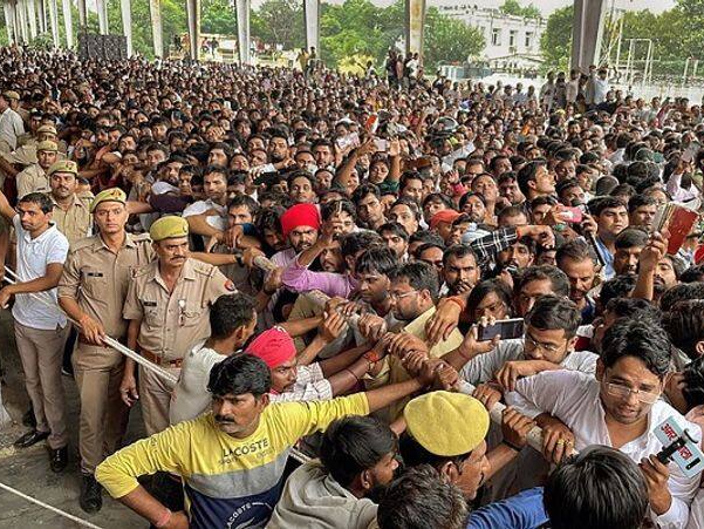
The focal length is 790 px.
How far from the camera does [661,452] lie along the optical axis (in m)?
2.11

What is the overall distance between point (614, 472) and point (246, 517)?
1.60 metres

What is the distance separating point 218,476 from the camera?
2.89m

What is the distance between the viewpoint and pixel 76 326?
428cm

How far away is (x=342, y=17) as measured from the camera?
7165cm

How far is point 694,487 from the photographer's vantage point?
2338mm

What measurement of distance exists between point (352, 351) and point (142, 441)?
3.43 ft

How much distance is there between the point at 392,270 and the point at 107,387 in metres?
1.77

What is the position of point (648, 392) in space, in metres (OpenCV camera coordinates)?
(0.93, 0.40, 2.44)

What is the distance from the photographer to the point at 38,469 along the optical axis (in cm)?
476

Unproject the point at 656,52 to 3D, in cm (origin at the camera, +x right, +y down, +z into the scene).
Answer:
(2032, -1415, 5186)

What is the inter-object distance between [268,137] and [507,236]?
5.78 meters

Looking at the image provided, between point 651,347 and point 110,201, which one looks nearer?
point 651,347

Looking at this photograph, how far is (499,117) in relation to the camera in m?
14.7

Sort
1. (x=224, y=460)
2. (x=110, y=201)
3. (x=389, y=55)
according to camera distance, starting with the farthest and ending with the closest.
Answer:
(x=389, y=55) → (x=110, y=201) → (x=224, y=460)

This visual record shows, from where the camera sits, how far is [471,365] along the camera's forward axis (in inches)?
129

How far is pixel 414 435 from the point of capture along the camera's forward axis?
2395 millimetres

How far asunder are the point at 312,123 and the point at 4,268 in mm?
8990

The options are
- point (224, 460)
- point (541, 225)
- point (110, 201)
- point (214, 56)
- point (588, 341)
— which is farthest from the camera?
point (214, 56)

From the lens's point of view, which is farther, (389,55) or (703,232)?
(389,55)

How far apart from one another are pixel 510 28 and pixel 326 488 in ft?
262

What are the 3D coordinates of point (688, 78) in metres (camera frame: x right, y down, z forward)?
(11.75, -6.51, 27.13)

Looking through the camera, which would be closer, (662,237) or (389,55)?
(662,237)
